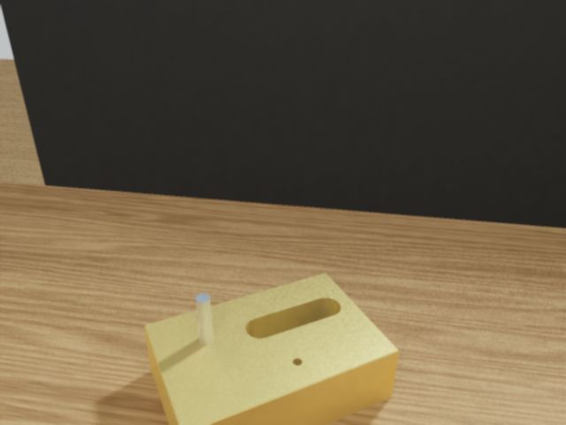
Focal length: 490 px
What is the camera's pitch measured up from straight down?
61°.
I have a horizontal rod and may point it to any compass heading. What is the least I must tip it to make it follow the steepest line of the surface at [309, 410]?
90°.
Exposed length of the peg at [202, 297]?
26mm.
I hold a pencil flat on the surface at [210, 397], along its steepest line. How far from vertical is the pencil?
90°.
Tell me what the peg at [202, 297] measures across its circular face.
7mm.
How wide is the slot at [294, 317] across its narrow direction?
16mm.
